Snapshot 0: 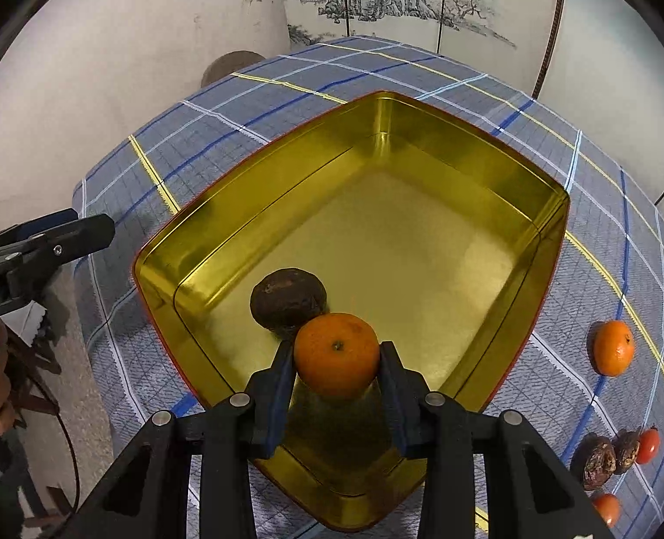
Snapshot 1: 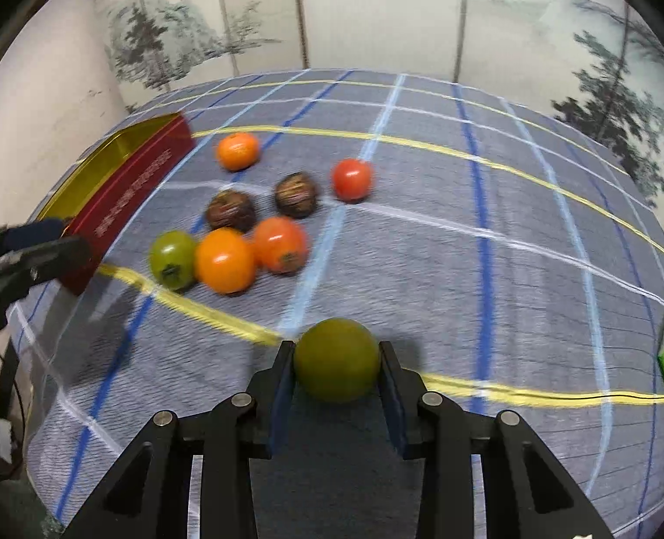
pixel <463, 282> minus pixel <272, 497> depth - 60 millimetres
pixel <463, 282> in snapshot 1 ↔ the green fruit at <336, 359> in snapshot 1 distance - 99 millimetres
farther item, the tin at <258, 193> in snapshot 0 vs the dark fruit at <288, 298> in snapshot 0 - The tin
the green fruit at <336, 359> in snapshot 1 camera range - 93 millimetres
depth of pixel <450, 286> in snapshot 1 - 147 millimetres
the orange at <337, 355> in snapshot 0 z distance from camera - 99 millimetres
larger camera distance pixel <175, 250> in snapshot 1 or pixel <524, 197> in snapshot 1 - Pixel <524, 197> in snapshot 1
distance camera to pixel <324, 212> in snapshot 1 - 188 millimetres
